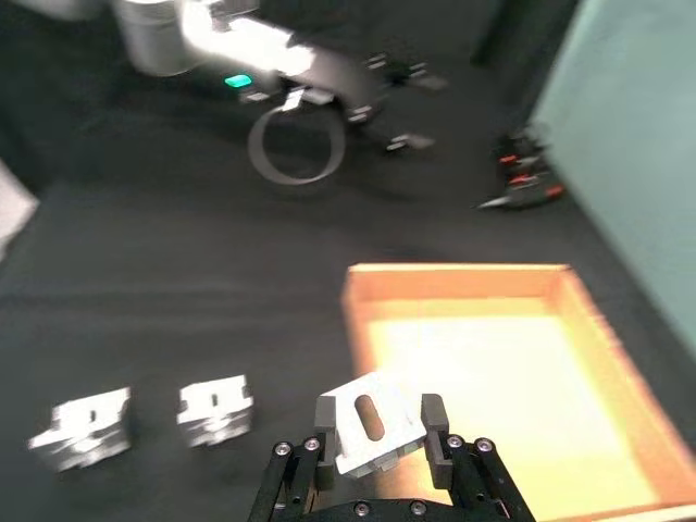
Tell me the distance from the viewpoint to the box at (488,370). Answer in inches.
The depth is 13.7in.
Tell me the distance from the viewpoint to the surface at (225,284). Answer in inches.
The depth is 14.0in.
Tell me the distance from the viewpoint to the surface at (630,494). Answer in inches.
The depth is 11.8in.
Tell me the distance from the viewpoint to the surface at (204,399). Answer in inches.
The depth is 10.8in.
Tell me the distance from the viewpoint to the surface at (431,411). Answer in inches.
The depth is 5.9in.
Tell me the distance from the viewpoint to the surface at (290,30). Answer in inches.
The depth is 32.0in.
